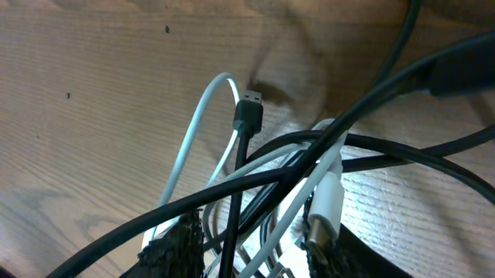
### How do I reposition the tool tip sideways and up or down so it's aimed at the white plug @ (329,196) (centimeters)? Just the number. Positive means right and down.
2.8, -1.9

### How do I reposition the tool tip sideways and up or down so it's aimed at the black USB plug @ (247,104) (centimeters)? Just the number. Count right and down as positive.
0.1, -3.1

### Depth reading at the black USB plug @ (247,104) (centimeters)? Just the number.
13.5

